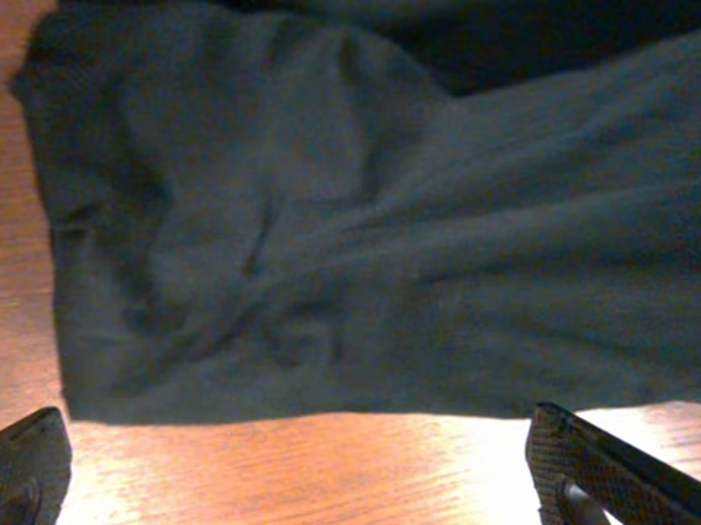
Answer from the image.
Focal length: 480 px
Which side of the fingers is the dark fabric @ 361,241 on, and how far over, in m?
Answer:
Maybe 0.028 m to the right.
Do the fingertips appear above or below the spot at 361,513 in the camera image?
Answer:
In the camera image, the fingertips are above the spot at 361,513.
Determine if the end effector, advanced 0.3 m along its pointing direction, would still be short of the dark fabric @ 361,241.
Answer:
No.
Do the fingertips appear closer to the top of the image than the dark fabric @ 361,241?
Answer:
No.
